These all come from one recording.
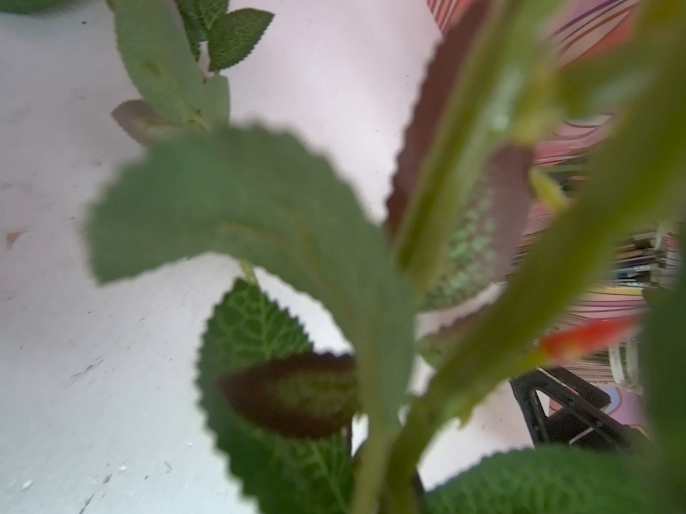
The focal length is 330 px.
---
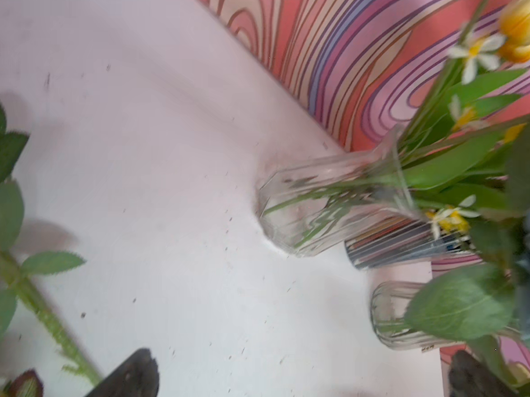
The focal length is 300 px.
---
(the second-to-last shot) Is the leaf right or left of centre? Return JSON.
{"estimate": "left"}
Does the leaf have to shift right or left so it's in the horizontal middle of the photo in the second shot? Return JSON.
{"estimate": "left"}
